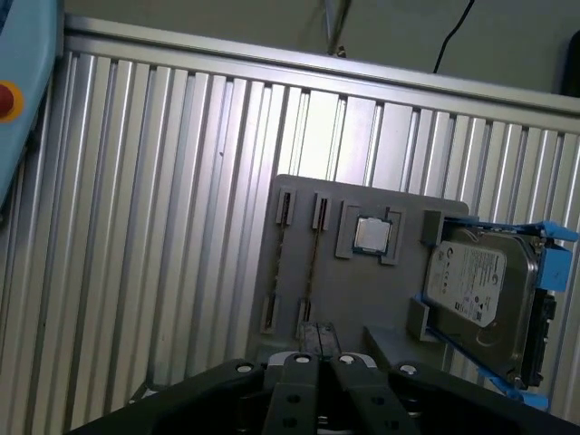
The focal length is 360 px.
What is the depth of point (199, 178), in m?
0.371
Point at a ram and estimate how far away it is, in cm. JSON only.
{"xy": [313, 263], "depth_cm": 36.7}
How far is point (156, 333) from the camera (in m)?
0.378
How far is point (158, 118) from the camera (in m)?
0.368
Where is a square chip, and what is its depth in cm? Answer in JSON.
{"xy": [371, 234], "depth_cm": 36.0}
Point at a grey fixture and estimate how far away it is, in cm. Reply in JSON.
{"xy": [381, 300], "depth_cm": 37.5}
